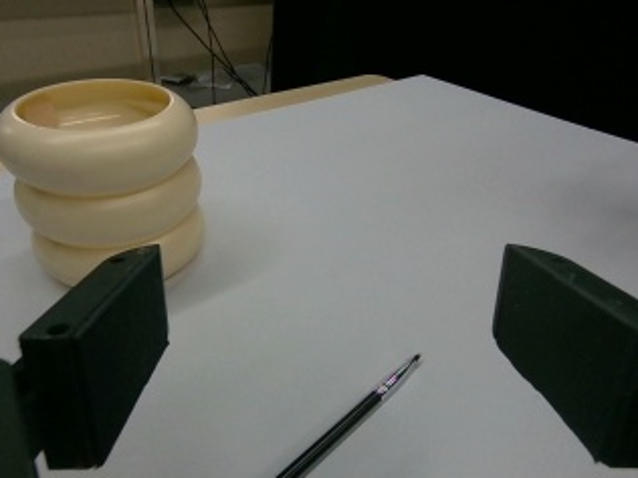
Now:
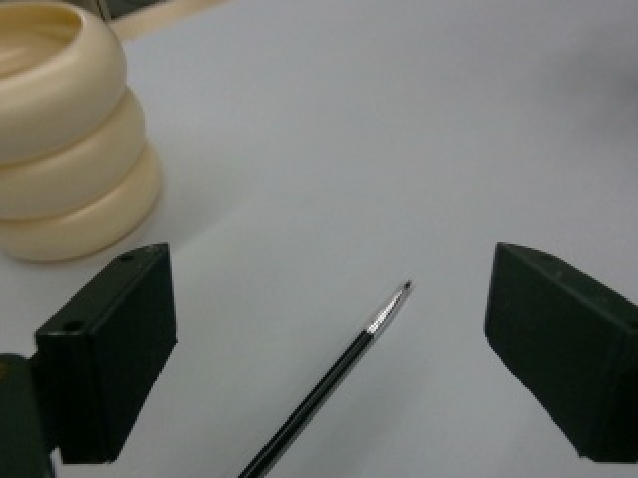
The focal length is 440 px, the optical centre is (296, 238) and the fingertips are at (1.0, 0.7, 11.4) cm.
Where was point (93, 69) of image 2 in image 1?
[169, 135]
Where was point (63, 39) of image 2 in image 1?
[150, 112]
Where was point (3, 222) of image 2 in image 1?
[61, 247]
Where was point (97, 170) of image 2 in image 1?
[154, 216]
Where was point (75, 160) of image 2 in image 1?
[138, 204]
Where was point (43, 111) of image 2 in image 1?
[126, 159]
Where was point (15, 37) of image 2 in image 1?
[112, 106]
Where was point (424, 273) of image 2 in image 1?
[434, 348]
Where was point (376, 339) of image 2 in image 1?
[385, 401]
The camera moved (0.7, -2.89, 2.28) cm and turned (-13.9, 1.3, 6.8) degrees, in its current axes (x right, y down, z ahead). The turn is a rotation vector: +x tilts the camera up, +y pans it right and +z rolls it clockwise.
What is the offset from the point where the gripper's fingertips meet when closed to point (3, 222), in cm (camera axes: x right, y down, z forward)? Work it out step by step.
Match in image 1: (61, 247)
Lens distortion: small
With the camera's turn undone = (61, 247) rotated by (13.9, -1.3, -6.8) degrees = (40, 168)
Disparity in y = 168 − 222 = -54 px
Pixels from centre = 168 − 238 = -70 px
Depth = (focal length × move down − pixels from centre × move ahead) / disparity = (440 × (-2.89) − (-70) × 2.28) / (-54) = (-1271.6 − (-159.6)) / (-54) = -1112 / (-54) = 20.6 cm
Right of the camera ≈ -13.9 cm
Down from the camera ≈ -0.7 cm
From the fingertips = (right, down, depth) − fingertips = (-13.9, -0.7, 20.6) − (1.0, 0.7, 11.4) = (-14.9, -1.4, 9.2) cm
If I closed now, would that point be between the fingertips? no
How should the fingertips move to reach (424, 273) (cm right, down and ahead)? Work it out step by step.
Match in image 1: (434, 348)
Lens distortion: small
With the camera's turn undone = (434, 348) rotated by (13.9, -1.3, -6.8) degrees = (425, 223)
Disparity in y = 223 − 273 = -50 px
Pixels from centre = 223 − 238 = -15 px
Depth = (focal length × move down − pixels from centre × move ahead) / disparity = (440 × (-2.89) − (-15) × 2.28) / (-50) = (-1271.6 − (-34.2)) / (-50) = -1237.4 / (-50) = 24.7 cm
Right of the camera = (x − centre x) × depth / focal length = (424 − 296) × 24.7 / 440 = 7.2 cm
Down from the camera = (y − centre y) × depth / focal length = (273 − 238) × 24.7 / 440 = 2.0 cm
From the fingertips = (right, down, depth) − fingertips = (7.2, 2.0, 24.7) − (1.0, 0.7, 11.4) = (6.2, 1.3, 13.3) cm
If I closed now, would that point be between the fingertips? no
